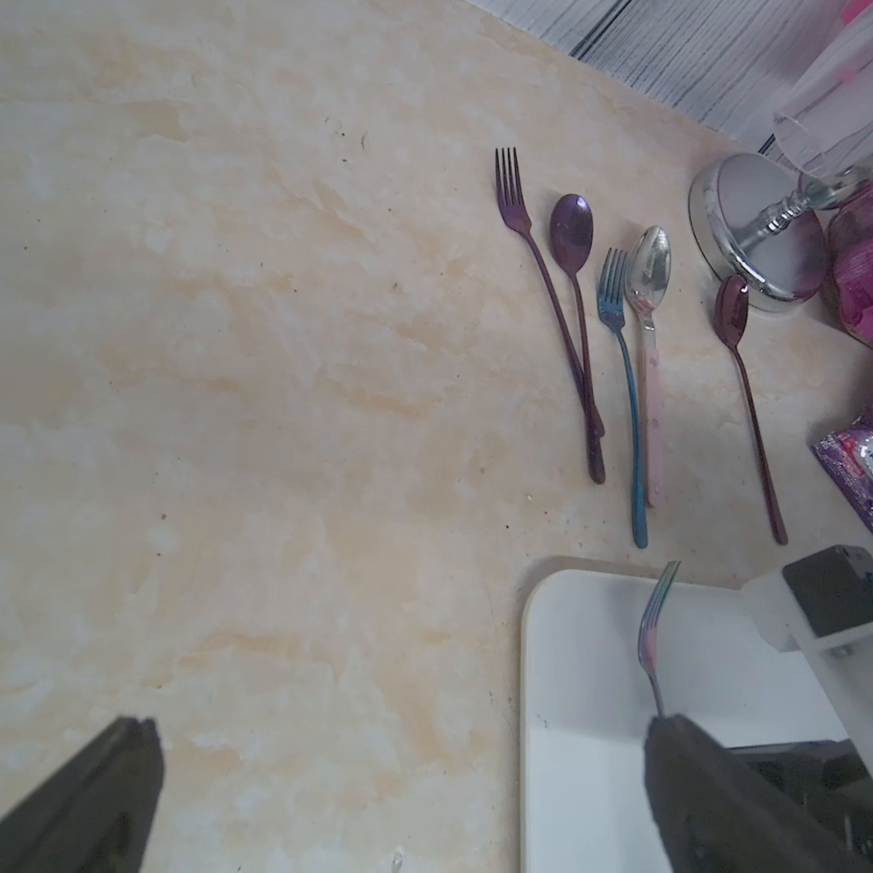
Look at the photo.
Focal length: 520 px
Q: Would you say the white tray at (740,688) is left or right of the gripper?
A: right
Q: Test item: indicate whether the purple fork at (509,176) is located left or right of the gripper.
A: right
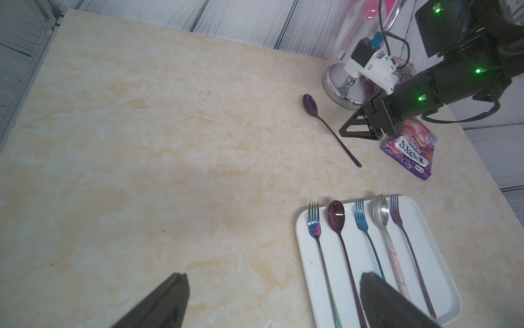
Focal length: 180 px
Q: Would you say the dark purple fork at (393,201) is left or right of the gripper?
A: right
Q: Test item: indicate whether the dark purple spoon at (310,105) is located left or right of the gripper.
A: right
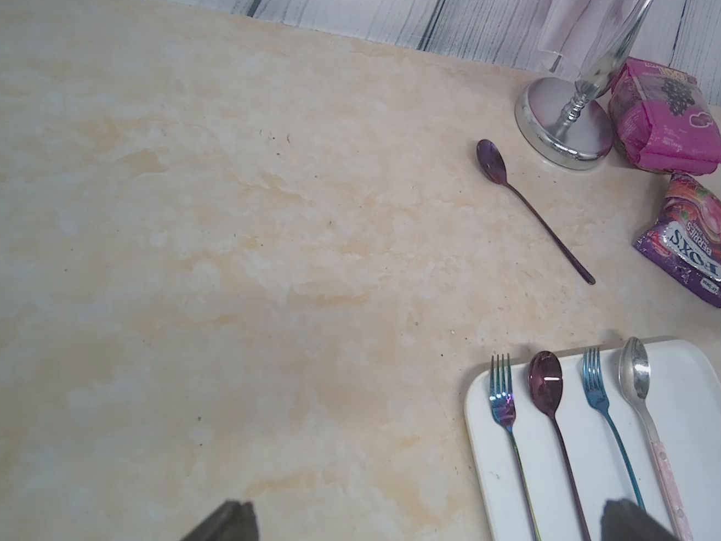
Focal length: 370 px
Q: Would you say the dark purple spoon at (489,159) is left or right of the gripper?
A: right
